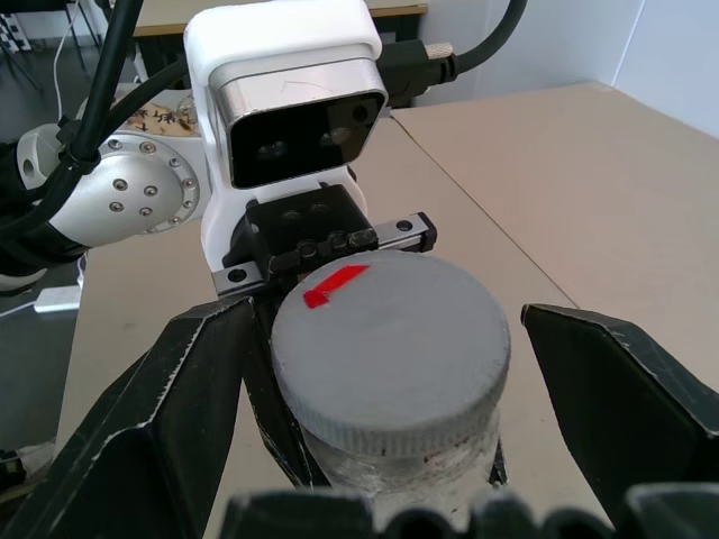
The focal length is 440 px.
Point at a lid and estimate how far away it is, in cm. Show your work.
Pixel: (387, 348)
Edges: (273, 353), (509, 353)
Apparent size = 509 - 273 = 236 px
Actual size ≈ 4.6 cm
Distance = focal length · actual size / apparent size = 440 · 4.6 / 236 = 8.6 cm
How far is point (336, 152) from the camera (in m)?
0.13
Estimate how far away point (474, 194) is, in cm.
49.1
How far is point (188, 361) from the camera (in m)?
0.07
